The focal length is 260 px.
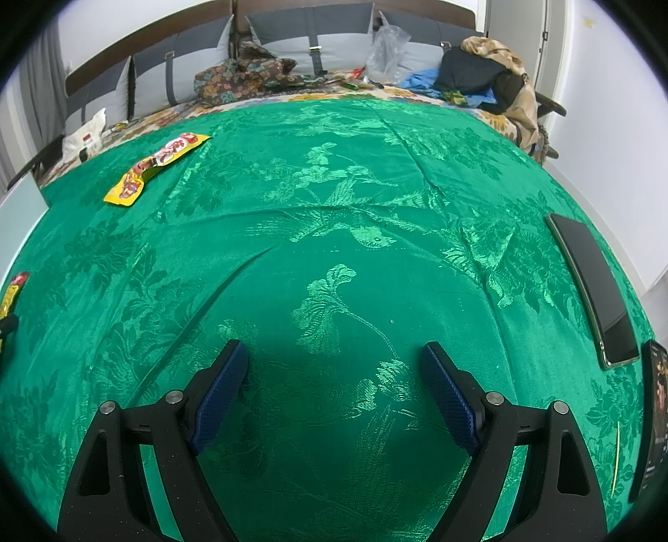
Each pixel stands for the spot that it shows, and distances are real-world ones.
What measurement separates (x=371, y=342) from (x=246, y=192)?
0.160 metres

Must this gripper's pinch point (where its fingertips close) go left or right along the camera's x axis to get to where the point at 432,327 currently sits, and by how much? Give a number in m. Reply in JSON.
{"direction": "right", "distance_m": 0.053}

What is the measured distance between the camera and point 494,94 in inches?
27.99

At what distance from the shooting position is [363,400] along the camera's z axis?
0.344ft

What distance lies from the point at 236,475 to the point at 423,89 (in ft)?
3.843

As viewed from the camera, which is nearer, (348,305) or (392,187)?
(348,305)

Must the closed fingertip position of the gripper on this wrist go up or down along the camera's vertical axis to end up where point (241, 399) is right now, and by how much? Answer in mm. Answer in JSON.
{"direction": "down", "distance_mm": 21}

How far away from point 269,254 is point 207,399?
10.3 cm

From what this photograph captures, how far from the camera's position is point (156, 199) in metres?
0.207

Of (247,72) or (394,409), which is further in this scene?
(247,72)

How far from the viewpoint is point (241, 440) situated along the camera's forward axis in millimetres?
92

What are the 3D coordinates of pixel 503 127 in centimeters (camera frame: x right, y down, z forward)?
(63.5, -54.4, 66.4)

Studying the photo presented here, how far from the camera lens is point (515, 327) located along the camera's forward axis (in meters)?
0.122

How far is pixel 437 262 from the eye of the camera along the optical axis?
0.153 meters

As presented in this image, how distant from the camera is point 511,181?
0.750 ft

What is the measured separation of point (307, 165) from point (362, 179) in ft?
0.187

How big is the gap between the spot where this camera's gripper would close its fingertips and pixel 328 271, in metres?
0.043

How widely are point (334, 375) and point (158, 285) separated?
0.125 m

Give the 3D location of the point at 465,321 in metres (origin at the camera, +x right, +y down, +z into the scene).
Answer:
(0.075, 0.025, 0.127)

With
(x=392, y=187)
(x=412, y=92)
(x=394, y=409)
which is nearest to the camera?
(x=394, y=409)

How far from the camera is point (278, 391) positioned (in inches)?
4.22

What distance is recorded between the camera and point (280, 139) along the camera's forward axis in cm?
27.4

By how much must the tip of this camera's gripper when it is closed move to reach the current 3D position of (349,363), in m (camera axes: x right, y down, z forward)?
(0.008, 0.005, -0.013)

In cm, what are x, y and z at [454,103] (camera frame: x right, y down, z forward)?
(43.5, -60.4, 67.5)

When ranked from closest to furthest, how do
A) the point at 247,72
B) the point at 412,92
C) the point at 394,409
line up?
1. the point at 394,409
2. the point at 247,72
3. the point at 412,92

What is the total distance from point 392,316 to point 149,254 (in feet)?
0.576
